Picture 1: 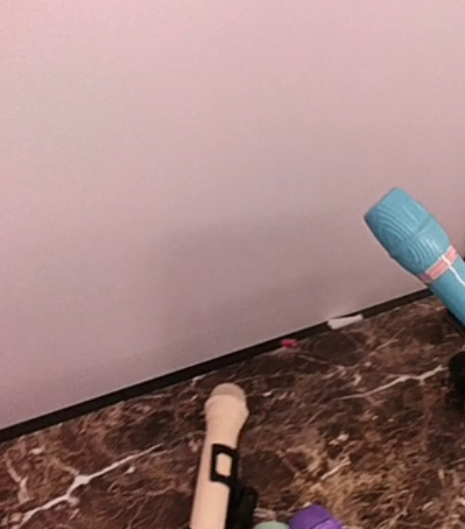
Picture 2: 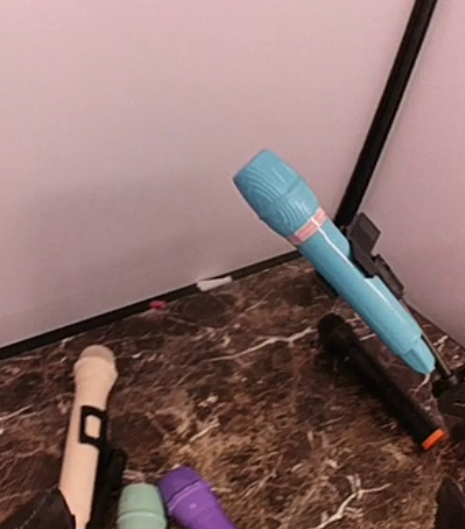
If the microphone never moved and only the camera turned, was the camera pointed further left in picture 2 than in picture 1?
no
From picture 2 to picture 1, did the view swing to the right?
no
